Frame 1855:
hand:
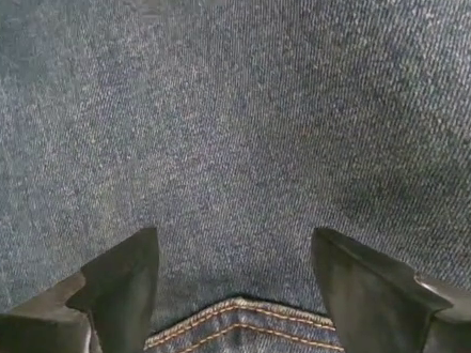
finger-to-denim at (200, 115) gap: 0.05 metres
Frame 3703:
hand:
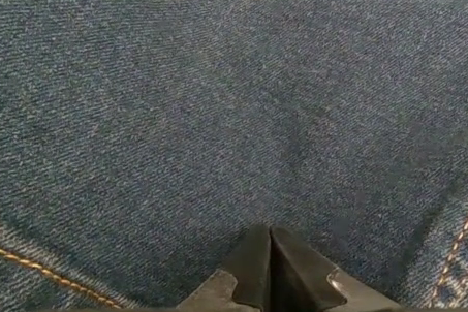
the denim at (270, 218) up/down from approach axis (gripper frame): 0.01 metres up
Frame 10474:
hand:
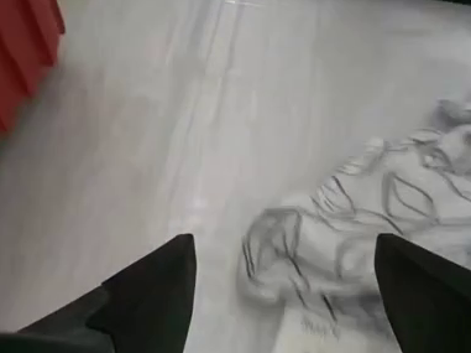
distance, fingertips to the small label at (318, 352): 0.13 metres
